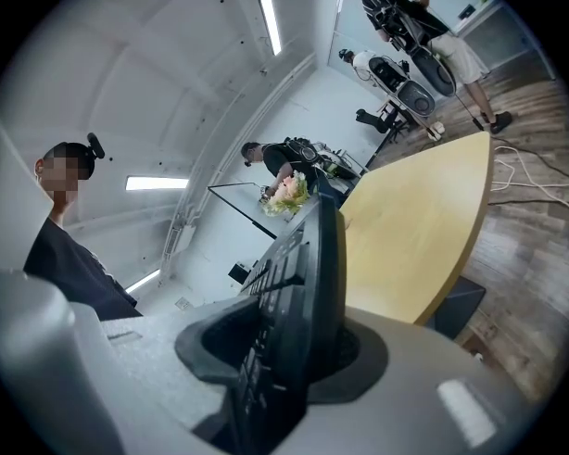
Checking point [239, 252] against point [343, 131], the farther from the camera turns out to be point [239, 252].
In camera coordinates, point [380, 121] has a depth of 2.39 m.
Between point [215, 163] and point [231, 218], the distance is 1.53 m.
